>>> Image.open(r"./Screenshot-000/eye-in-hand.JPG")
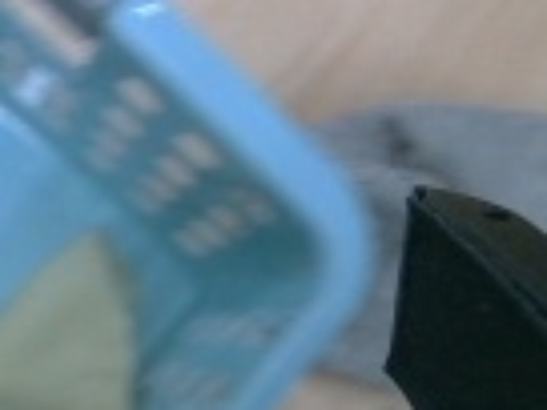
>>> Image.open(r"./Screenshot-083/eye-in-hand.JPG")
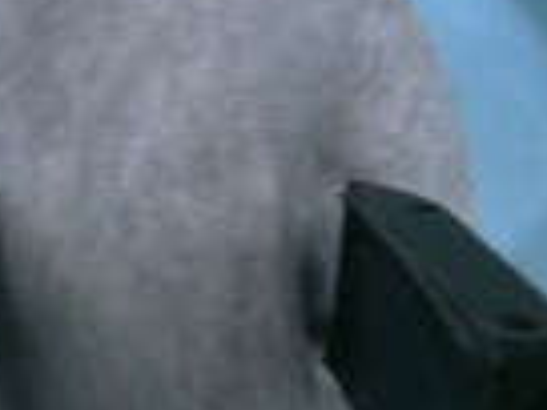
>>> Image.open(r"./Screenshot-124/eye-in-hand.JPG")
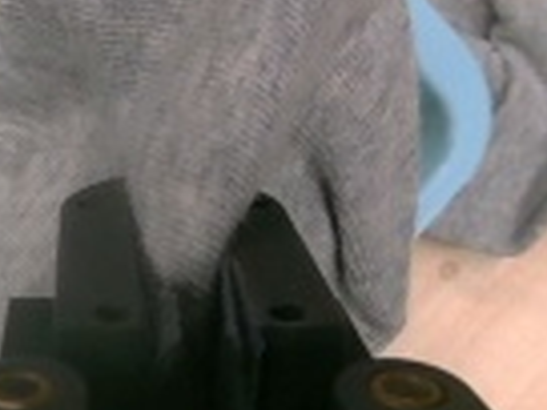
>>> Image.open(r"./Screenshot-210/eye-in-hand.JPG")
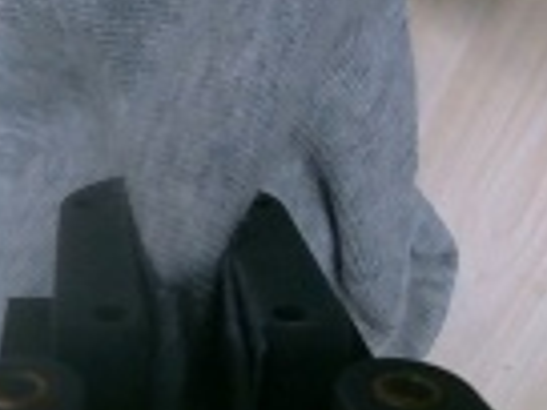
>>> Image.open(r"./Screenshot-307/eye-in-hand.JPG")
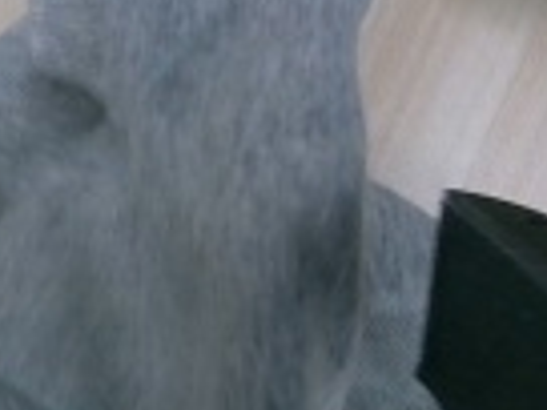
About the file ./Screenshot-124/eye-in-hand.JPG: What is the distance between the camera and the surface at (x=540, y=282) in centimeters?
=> 28.3
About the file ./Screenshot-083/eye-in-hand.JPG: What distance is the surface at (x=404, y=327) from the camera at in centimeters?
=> 8.3
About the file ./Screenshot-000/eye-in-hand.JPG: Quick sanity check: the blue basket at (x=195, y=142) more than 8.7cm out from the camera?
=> Yep.
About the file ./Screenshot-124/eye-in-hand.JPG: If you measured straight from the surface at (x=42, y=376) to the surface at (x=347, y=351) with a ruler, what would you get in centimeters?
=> 2.7
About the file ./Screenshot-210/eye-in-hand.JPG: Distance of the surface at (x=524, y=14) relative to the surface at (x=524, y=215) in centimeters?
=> 6.0
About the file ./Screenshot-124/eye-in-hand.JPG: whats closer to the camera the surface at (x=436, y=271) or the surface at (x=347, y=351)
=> surface at (x=347, y=351)
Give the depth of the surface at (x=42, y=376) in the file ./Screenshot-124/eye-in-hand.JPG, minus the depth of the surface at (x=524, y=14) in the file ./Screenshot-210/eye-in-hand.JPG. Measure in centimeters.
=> -21.2
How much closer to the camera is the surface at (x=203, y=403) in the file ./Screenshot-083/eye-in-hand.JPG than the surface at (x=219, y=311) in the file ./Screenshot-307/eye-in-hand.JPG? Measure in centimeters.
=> 2.0
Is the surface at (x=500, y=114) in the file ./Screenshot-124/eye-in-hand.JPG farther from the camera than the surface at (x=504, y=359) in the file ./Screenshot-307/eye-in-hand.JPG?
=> Yep.
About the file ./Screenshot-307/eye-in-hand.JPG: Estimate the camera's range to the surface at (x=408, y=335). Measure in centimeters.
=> 16.6
